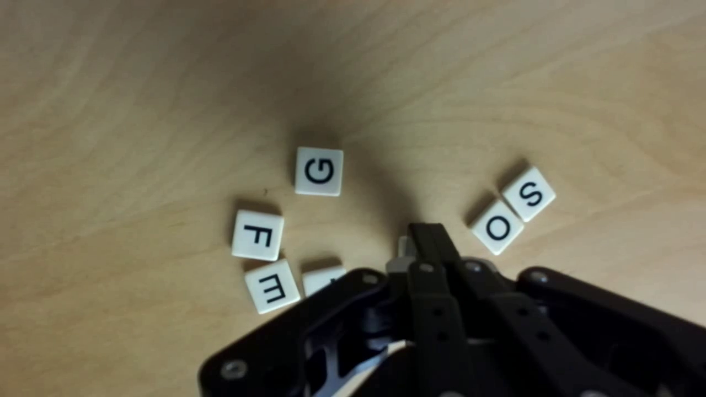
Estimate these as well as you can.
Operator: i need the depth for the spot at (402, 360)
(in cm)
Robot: About 9.0cm.
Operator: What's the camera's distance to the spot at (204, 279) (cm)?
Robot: It's about 16.6cm away.
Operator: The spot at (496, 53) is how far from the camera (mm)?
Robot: That's 169mm.
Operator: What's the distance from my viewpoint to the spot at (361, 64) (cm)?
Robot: The spot at (361, 64) sits about 16.2cm away.
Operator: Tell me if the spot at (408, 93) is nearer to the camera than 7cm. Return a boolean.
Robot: false
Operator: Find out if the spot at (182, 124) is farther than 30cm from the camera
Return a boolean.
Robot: false
